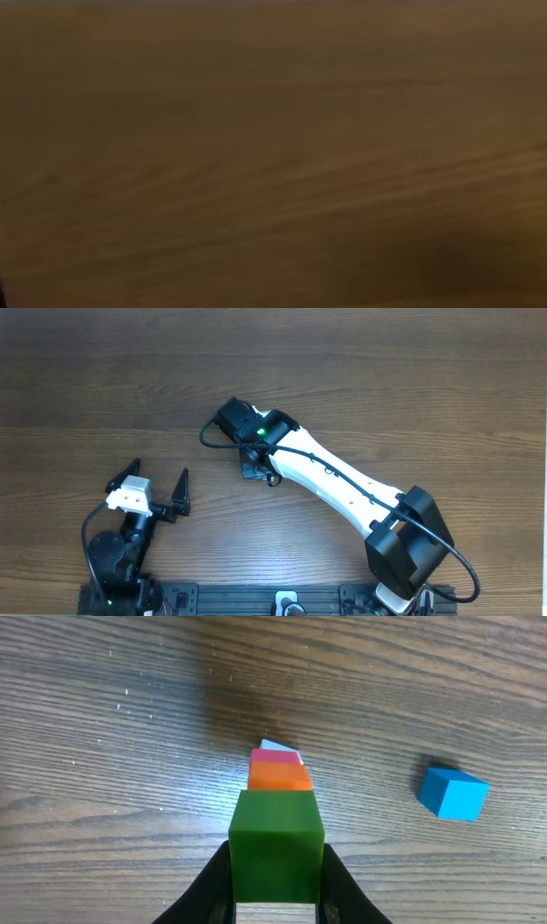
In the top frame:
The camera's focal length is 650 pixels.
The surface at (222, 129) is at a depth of 45 cm.
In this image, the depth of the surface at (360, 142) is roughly 45 cm.
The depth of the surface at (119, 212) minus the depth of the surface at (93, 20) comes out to -20 cm.
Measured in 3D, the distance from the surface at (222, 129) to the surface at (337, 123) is 8 cm.
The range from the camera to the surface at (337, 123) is 46 cm.
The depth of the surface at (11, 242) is 36 cm.
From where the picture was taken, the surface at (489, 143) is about 45 cm away.
